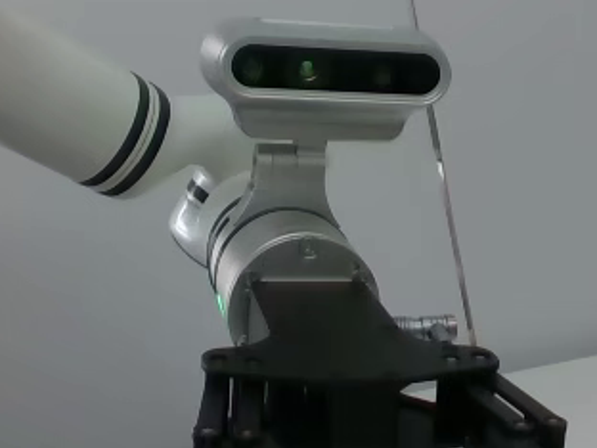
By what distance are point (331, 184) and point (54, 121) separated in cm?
36.1

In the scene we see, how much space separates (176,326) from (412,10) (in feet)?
0.952

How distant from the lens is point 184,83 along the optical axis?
0.840m

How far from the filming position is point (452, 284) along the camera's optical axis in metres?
0.867

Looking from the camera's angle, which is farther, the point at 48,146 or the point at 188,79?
the point at 188,79

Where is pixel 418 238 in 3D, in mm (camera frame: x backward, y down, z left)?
(-862, 11, -89)

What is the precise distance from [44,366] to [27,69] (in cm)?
41.0

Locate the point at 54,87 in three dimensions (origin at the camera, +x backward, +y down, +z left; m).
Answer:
(-0.513, -0.060, 0.107)

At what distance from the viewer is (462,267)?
867 mm

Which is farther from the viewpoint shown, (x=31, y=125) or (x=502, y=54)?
(x=502, y=54)

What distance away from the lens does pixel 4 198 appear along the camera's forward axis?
85.1cm

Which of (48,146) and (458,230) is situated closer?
(48,146)

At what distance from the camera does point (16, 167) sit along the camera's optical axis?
848 mm

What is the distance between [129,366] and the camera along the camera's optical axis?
2.848ft

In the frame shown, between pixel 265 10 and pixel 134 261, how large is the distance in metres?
0.207

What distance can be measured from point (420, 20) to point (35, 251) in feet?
1.075

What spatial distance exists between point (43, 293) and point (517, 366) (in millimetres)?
358

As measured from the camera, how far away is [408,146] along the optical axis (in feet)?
2.797

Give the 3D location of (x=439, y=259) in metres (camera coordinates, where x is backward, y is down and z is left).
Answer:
(-0.864, 0.027, -0.105)

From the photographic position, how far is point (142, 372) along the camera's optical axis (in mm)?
869

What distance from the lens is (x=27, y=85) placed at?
0.504m
